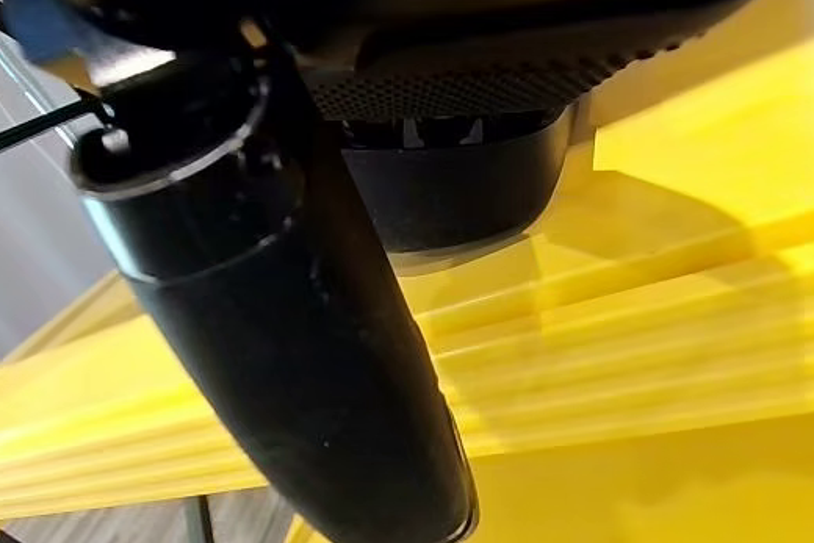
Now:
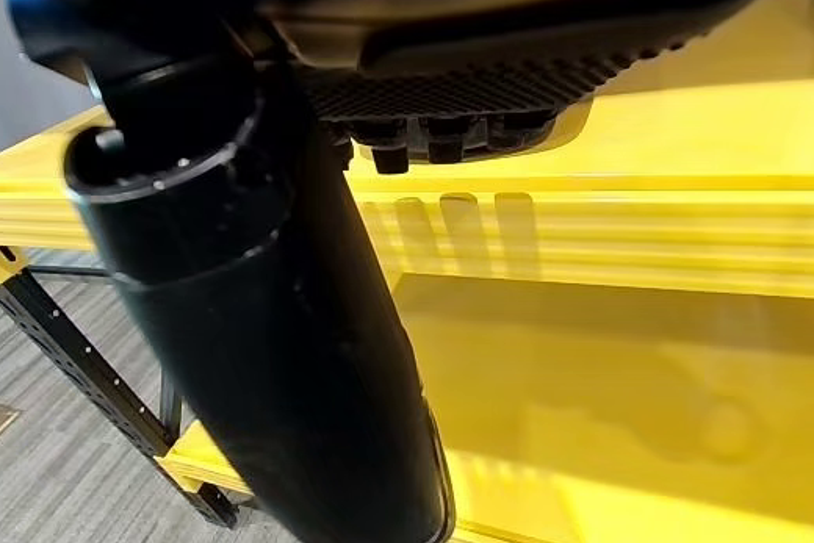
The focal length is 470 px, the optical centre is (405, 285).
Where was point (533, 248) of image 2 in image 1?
[582, 402]
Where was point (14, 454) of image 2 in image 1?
out of view
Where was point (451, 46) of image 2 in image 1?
on the gripper
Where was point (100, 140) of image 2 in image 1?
on the gripper
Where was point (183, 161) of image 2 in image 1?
on the gripper
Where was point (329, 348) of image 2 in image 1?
on the gripper
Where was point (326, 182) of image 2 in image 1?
on the gripper
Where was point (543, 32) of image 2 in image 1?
on the gripper
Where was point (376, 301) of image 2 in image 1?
on the gripper
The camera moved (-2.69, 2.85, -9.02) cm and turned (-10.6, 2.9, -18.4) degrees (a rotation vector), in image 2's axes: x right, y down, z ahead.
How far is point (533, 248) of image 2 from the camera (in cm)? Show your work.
In image 1: (582, 402)
Lens distortion: small
Without the rotation = (582, 402) rotated by (10.6, -2.9, 18.4) degrees = (520, 356)
Parallax in y = 356 − 248 = 108 px
Pixels from centre = 356 − 285 = 71 px
Depth = (focal length × move down − pixels from centre × move ahead) ÷ parallax = (470 × 2.85 − 71 × (-9.02)) ÷ 108 = (1339.5 − (-640.42)) ÷ 108 = 1979.92 ÷ 108 = 18.3 cm
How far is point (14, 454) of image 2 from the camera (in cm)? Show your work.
In image 1: out of view, so can't triangulate
Estimated depth ≈ 108.7 cm
